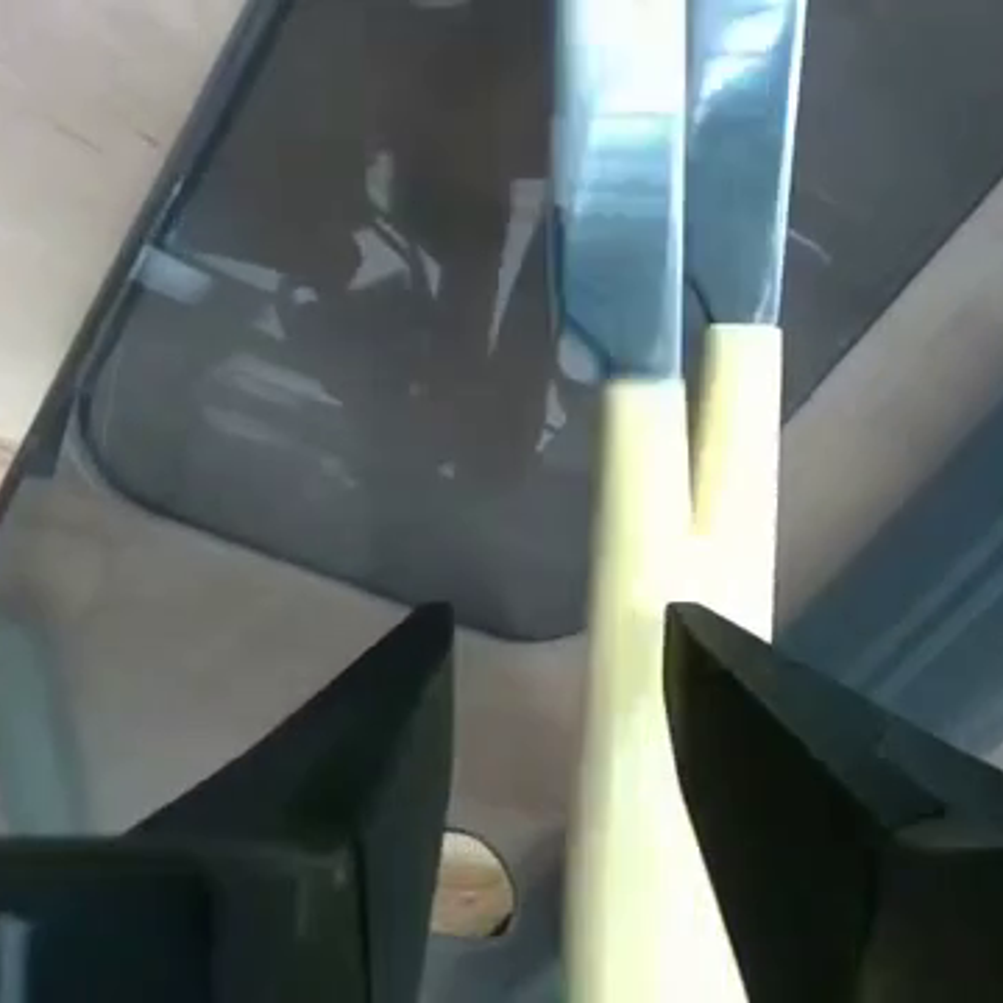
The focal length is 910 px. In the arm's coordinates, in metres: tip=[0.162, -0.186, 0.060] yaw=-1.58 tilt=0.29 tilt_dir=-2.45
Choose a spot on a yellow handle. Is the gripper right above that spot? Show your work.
Yellow handle: pixel (636, 642)
Where the gripper would land: (477, 385)
Gap right in the picture ≈ 0.011 m
Gap up in the picture ≈ -0.010 m
Picture right, in the arm's axes = (cos(yaw), sin(yaw)) = (cos(-1.58), sin(-1.58)) = (-0.009, -1.000)
Picture up, in the arm's axes = (-sin(yaw), cos(yaw)) = (1.000, -0.009)
Move = gap right × picture right + gap up × picture up = 0.011 × (-0.009, -1.000) + (-0.010) × (1.000, -0.009) = (-0.010, -0.011) m
Goal = tip + move = (0.162, -0.186) + (-0.010, -0.011) = (0.152, -0.197) m
Length of the move = √((-0.010)² + (-0.011)²) = 0.015 m
Lined up (within 0.02 m)? 0.015 < 0.02, so yes
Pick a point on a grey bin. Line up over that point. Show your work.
Grey bin: pixel (305, 307)
Where the gripper would land: (477, 385)
Gap right in the picture ≈ -0.030 m
Gap up in the picture ≈ 0.018 m
Picture right, in the arm's axes = (cos(yaw), sin(yaw)) = (cos(-1.58), sin(-1.58)) = (-0.009, -1.000)
Picture up, in the arm's axes = (-sin(yaw), cos(yaw)) = (1.000, -0.009)
Move = gap right × picture right + gap up × picture up = -0.030 × (-0.009, -1.000) + 0.018 × (1.000, -0.009) = (0.018, 0.030) m
Goal = tip + move = (0.162, -0.186) + (0.018, 0.030) = (0.180, -0.156) m
Length of the move = √(0.018² + 0.030²) = 0.035 m
Lined up to begin with (within 0.02 m)? 0.035 ≥ 0.02, so no
